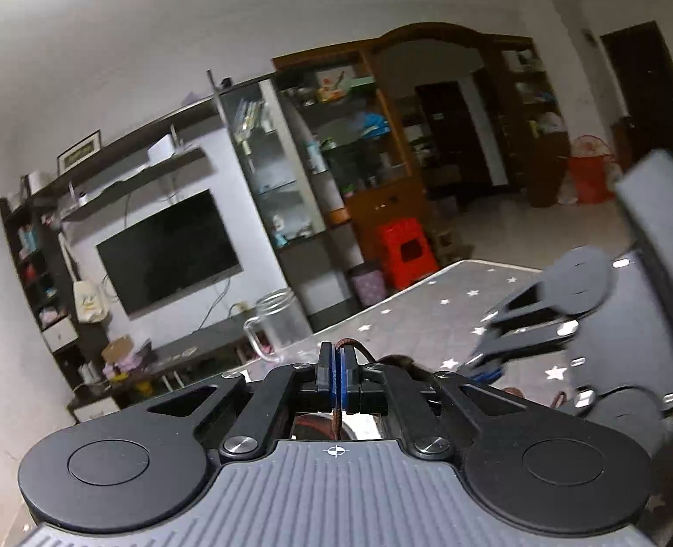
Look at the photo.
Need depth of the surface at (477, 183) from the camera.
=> 4.60 meters
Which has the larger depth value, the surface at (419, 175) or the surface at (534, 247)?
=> the surface at (419, 175)
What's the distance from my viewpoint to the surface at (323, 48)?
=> 2.22 meters
